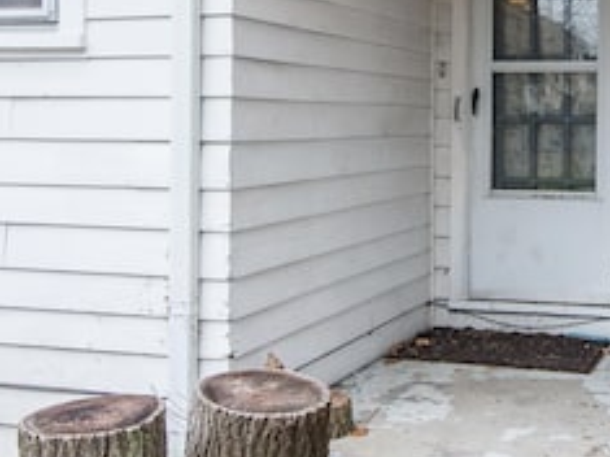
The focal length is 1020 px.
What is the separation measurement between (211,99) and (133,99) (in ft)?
1.13

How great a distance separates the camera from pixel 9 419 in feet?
14.2

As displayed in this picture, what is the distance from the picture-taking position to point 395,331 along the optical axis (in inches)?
200

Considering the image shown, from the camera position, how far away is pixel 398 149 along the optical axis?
16.6ft

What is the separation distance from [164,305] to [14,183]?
81 cm

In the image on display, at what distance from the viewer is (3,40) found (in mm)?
4158

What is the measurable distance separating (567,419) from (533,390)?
15.4 inches

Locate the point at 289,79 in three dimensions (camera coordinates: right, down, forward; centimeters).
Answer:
(-6, -60, 411)

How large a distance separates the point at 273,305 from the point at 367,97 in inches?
45.4

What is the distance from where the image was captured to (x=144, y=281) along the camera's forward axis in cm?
403

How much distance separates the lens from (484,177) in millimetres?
5327

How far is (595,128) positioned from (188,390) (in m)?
2.45

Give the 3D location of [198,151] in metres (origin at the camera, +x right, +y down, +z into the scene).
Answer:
(-0.38, -0.28, 3.84)

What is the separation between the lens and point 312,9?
13.9 feet

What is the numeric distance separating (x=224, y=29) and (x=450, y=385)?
179cm

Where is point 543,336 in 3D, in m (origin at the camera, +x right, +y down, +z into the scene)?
(1.22, 0.56, 5.15)

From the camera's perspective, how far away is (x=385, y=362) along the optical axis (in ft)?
15.9

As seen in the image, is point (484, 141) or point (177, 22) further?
point (484, 141)

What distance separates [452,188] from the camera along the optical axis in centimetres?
536
